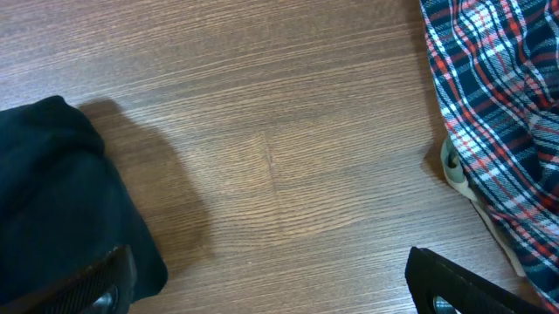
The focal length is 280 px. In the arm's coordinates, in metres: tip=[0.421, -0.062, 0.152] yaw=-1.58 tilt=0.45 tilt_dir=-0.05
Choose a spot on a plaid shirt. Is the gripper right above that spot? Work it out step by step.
Plaid shirt: pixel (492, 38)
Going straight down, the gripper lands at: (273, 199)
Error right in the picture ~ 0.188 m
Error up in the picture ~ 0.143 m
Picture right, in the arm's axes = (cos(yaw), sin(yaw)) = (cos(-1.58), sin(-1.58)) = (-0.009, -1.000)
Picture up, in the arm's axes = (-sin(yaw), cos(yaw)) = (1.000, -0.009)
Move = error right * picture right + error up * picture up = 0.188 * (-0.009, -1.000) + 0.143 * (1.000, -0.009) = (0.141, -0.189) m
Goal = tip + move = (0.421, -0.062) + (0.141, -0.189) = (0.562, -0.251) m
Length of the move = sqrt(0.141**2 + (-0.189)**2) = 0.236 m
Lined up (within 0.02 m)? 0.236 >= 0.02, so no
